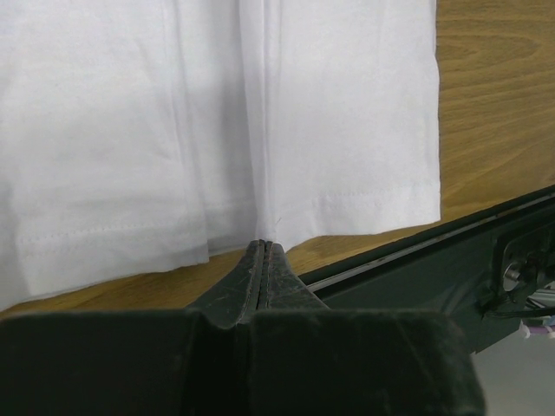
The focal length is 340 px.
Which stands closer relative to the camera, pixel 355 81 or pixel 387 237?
pixel 355 81

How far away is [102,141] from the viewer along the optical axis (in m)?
0.129

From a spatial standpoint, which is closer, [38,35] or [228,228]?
[38,35]

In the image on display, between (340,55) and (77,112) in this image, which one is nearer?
(77,112)

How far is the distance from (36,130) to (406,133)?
17.5cm

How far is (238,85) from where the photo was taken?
0.148 metres

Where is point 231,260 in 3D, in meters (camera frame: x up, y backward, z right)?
(-0.024, -0.172, -0.024)

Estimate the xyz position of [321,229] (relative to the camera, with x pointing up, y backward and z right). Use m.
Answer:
(-0.009, -0.187, 0.023)

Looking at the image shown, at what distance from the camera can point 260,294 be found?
0.089 meters

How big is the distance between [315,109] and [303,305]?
113 mm

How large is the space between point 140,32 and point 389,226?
0.521 ft

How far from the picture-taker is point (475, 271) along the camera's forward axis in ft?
0.916

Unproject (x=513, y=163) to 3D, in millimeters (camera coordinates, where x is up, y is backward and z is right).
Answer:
(39, -262, 182)

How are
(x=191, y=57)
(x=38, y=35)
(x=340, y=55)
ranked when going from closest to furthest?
(x=38, y=35)
(x=191, y=57)
(x=340, y=55)

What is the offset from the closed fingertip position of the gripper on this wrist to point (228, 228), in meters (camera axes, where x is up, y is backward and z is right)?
(0.009, -0.016, -0.019)

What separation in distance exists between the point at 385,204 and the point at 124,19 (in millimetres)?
154

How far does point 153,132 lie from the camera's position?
0.136 meters

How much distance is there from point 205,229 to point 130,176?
0.040 meters

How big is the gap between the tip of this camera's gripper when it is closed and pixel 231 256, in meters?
0.029

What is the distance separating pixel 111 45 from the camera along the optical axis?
4.82 inches

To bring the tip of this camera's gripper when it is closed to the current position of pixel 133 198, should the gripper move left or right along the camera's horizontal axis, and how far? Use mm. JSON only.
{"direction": "left", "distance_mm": 55}

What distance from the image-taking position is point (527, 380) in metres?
0.388

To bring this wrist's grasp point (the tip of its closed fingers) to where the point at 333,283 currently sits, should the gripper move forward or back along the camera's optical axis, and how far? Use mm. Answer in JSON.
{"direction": "forward", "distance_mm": 63}

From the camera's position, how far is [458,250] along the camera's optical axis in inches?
10.25

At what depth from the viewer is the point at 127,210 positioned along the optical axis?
0.140 metres

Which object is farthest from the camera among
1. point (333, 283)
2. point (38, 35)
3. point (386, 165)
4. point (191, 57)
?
point (333, 283)
